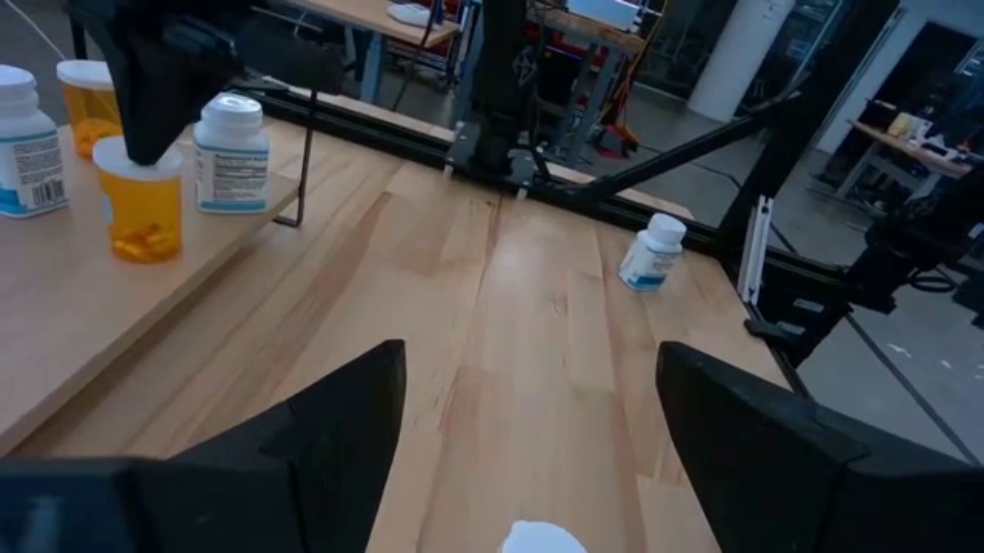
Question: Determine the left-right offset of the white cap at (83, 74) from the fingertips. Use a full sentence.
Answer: With respect to the gripper tips, the lateral displacement of the white cap at (83, 74) is 319 millimetres left.

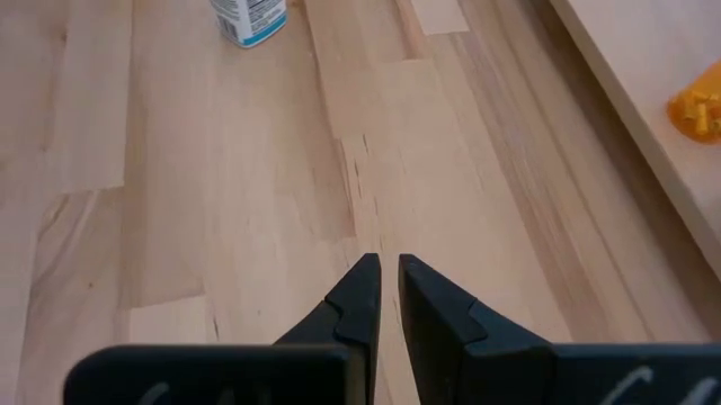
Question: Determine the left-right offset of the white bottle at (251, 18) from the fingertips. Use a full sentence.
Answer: With respect to the gripper tips, the lateral displacement of the white bottle at (251, 18) is 89 millimetres left.

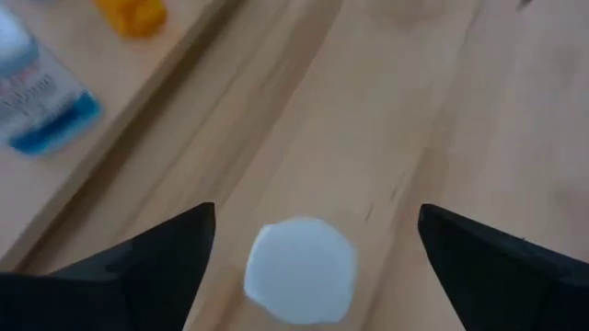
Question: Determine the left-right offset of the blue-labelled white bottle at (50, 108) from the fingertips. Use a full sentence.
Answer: With respect to the gripper tips, the lateral displacement of the blue-labelled white bottle at (50, 108) is 136 millimetres left.

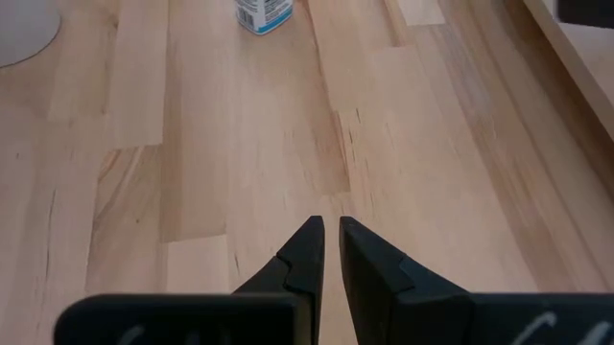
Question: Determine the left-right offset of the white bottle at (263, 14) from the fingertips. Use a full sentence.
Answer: With respect to the gripper tips, the lateral displacement of the white bottle at (263, 14) is 48 millimetres left.

